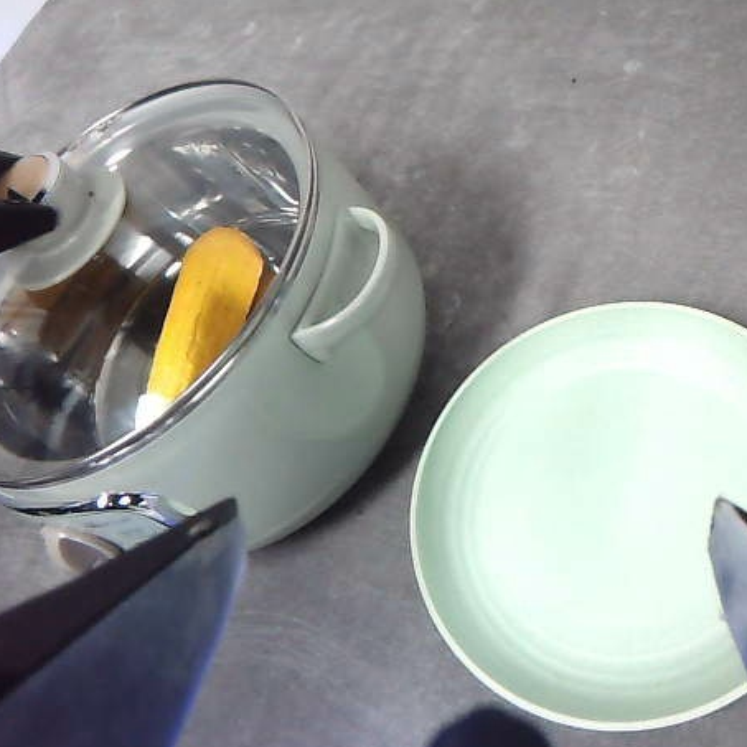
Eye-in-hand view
Prompt: distance gripper fingertips→the lid at (53, 325)? No need to be exact.
Response: About 15 inches

Prompt: Tell me the gap between the fingertips and the plate at (576, 465). No need to be exact.
Response: About 10 inches

